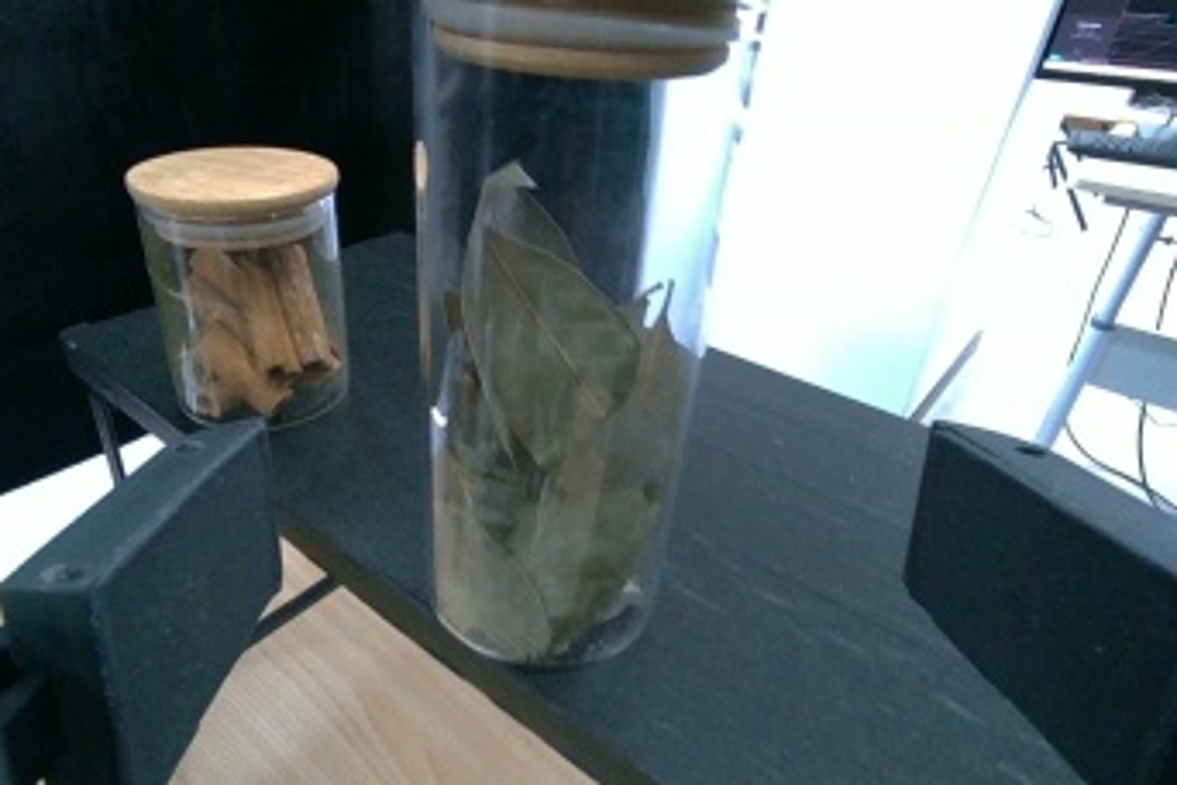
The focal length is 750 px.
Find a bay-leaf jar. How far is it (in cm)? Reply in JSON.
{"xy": [579, 94], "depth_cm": 12.3}
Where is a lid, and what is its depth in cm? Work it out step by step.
Location: (225, 180)
Edges: (125, 184), (335, 184)
Size in the image = 335 - 125 = 210 px
Physical size ≈ 6.5 cm
Distance from the camera = focal length * physical size / size in the image = 750 * 6.5 / 210 = 23.2 cm
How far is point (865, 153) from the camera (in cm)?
151.1
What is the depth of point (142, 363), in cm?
30.5
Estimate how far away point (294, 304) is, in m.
0.256
